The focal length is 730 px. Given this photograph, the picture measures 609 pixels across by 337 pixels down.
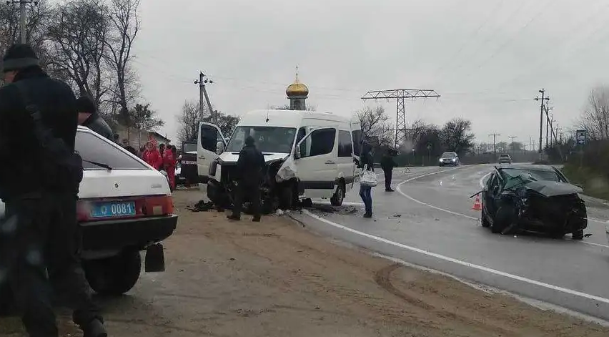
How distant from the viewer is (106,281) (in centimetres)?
731

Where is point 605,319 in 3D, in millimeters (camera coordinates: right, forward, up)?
(2872, 6881, -1437)

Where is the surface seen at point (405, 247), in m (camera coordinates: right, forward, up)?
(1.72, 12.32, -1.35)

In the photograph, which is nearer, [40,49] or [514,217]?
[514,217]

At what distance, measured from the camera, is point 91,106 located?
7.70 metres

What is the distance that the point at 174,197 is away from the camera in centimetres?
2273

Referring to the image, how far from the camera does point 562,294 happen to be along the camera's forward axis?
26.9 feet

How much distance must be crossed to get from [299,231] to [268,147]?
196 inches

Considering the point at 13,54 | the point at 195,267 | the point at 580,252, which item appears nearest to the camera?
the point at 13,54

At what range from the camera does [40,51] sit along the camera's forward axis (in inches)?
1719

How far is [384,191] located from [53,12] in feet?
105

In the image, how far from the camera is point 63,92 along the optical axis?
5014 mm

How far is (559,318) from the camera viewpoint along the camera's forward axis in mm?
6853

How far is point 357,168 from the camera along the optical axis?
23.3 m

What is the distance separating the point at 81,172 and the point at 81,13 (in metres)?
52.8

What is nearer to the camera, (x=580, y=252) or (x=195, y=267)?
(x=195, y=267)

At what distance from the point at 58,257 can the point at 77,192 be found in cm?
49

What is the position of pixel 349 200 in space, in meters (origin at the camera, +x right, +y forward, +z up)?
(1.52, 24.87, -1.10)

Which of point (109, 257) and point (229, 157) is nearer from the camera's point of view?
point (109, 257)

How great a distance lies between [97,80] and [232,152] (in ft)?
133

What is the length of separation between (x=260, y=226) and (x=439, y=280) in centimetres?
605

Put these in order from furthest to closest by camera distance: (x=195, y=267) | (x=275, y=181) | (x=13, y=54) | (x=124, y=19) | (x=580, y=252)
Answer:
(x=124, y=19) > (x=275, y=181) > (x=580, y=252) > (x=195, y=267) > (x=13, y=54)

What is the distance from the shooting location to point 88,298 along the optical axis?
5.10m
